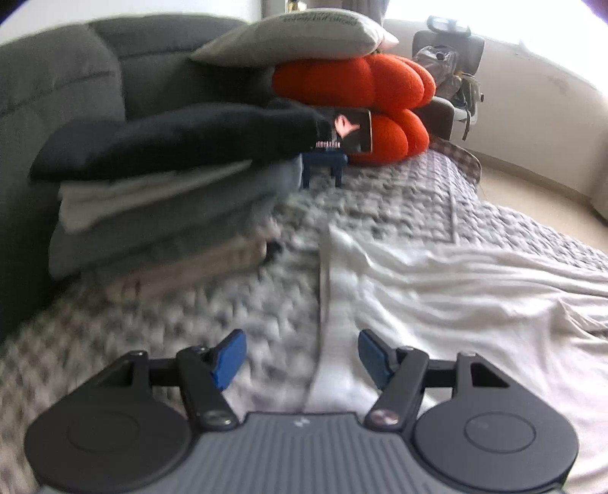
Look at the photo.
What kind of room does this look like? A bedroom
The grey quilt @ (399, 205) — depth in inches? In this image, the depth of the grey quilt @ (399, 205) is roughly 15.3 inches.
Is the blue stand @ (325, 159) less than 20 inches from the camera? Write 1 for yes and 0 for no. 1
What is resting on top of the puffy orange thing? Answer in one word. Pillow
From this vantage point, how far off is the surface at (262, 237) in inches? The estimated depth of the surface at (262, 237) from the camera is 11.2 inches.
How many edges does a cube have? Twelve edges
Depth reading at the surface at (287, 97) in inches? The surface at (287, 97) lies at roughly 19.8 inches from the camera.
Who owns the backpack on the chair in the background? I can't tell from the photo who owns it.
